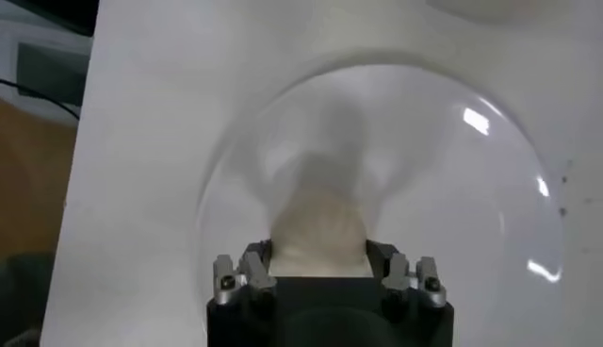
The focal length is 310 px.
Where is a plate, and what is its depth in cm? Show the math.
Position in the image: (407, 142)
Edges: (215, 168), (561, 227)
Size in the image = sqrt((561 - 215)^2 + (227 - 168)^2) = 351 px
Actual size: about 31.0 cm
Distance from the camera = focal length * actual size / size in the image = 310 * 31.0 / 351 = 27.4 cm
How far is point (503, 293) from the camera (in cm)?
28.8
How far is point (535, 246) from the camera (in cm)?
28.3
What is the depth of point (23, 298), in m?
0.852
